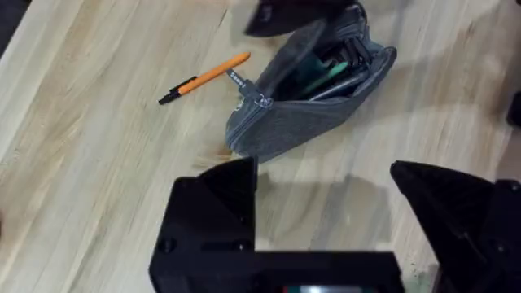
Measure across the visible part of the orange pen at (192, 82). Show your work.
True span ~ 14.6 cm
Opposite edges: (159, 101), (249, 52)
Span in pixels = sqrt((249 - 159)**2 + (101 - 52)**2) = 102 px
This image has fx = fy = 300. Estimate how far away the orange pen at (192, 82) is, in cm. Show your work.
Depth = focal length * true span / span in pixels = 300 * 14.6 / 102 = 42.9 cm
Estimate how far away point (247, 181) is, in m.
0.145
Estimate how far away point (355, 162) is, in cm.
38.7
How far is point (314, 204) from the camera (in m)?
0.382
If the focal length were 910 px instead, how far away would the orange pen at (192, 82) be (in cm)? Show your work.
Depth = focal length * true span / span in pixels = 910 * 14.6 / 102 = 130.3 cm
